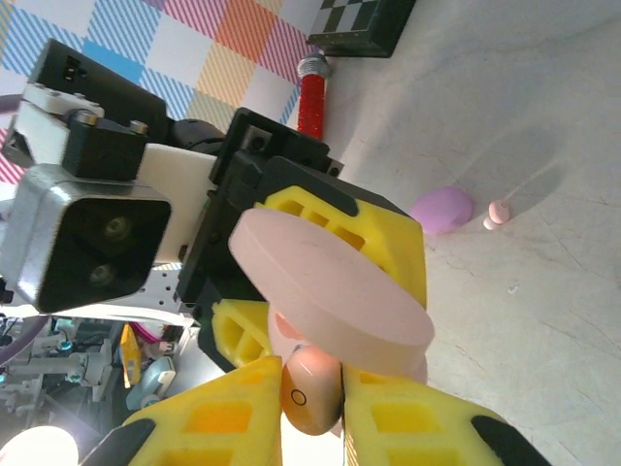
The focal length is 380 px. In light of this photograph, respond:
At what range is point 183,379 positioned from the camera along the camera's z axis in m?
0.822

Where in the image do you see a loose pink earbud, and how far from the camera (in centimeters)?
(498, 210), 33.2 centimeters

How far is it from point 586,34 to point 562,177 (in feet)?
0.407

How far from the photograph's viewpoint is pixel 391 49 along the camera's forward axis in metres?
0.508

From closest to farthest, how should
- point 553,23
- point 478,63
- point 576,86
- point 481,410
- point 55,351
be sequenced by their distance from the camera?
point 481,410 < point 576,86 < point 553,23 < point 478,63 < point 55,351

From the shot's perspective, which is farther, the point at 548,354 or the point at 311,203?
the point at 548,354

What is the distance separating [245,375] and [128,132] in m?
0.087

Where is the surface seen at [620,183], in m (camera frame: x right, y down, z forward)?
(0.228, -0.037, 0.274)

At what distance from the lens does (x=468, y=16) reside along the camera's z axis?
42.2cm

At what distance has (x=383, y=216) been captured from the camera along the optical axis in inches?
4.67

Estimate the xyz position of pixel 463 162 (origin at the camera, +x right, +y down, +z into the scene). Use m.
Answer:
(0.159, -0.073, 0.385)

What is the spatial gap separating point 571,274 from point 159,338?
0.839m

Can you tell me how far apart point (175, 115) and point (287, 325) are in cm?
64.3

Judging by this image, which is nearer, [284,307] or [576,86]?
[284,307]

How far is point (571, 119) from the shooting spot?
12.25 inches

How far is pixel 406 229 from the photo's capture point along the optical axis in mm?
125

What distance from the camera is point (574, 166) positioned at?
301 millimetres

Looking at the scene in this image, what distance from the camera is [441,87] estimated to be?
43.1 cm
